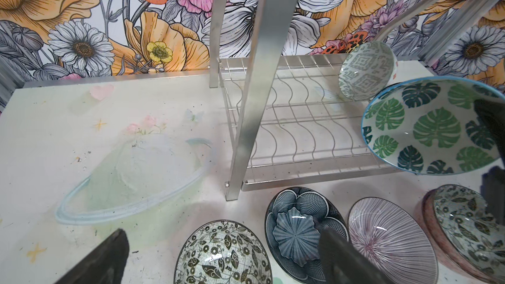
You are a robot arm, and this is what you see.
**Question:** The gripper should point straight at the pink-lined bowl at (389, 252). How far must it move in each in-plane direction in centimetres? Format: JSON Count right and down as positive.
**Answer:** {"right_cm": 25.2, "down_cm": 20.1}

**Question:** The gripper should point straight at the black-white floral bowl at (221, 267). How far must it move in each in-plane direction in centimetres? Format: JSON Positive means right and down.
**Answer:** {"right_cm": -0.2, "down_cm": 20.5}

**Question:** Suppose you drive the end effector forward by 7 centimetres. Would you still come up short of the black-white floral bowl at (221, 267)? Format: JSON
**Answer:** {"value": true}

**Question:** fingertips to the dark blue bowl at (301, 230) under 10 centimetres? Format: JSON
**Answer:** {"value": false}

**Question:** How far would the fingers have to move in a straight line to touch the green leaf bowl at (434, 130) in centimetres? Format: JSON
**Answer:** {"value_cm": 31.8}

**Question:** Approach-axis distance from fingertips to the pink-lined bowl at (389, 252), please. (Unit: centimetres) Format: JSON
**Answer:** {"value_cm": 12.4}

